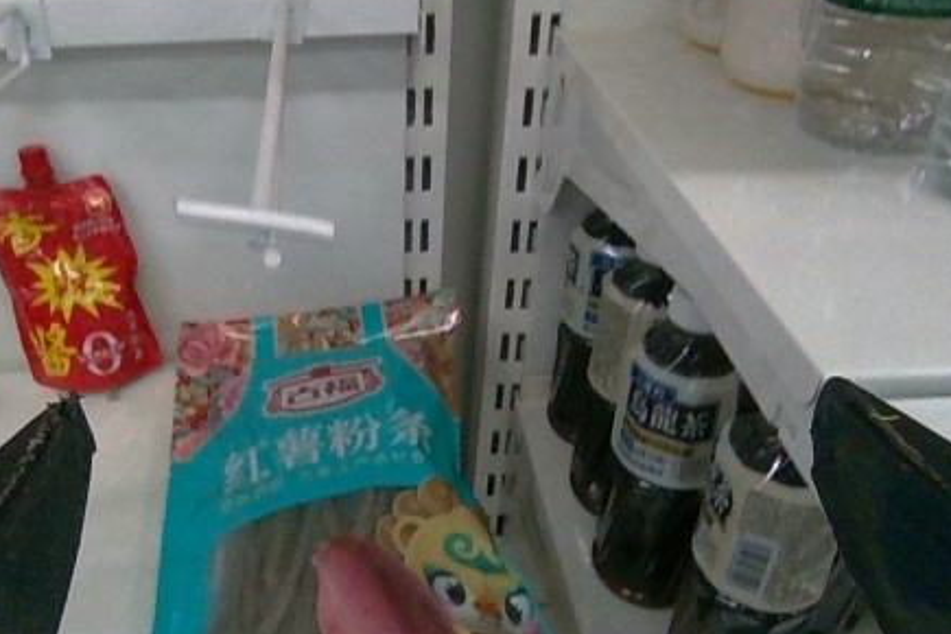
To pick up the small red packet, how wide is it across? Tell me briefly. Probably around 8.7 centimetres.
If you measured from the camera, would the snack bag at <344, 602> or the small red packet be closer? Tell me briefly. The snack bag is closer.
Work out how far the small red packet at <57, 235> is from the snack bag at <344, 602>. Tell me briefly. 30.5 centimetres
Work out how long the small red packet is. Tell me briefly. I'd guess 17.5 centimetres.
